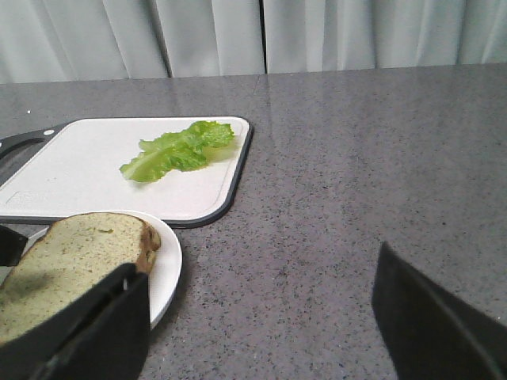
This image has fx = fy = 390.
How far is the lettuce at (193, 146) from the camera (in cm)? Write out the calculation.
True span ≈ 15.0 cm
Opposite edges: (120, 171), (233, 133)
Span in the image = sqrt((233 - 120)^2 + (171 - 133)^2) = 119 px
Distance from the camera = focal length * true span / span in the image = 390 * 15.0 / 119 = 49.2 cm
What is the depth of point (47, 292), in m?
0.31
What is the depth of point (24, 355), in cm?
6.9
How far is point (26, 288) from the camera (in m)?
0.32
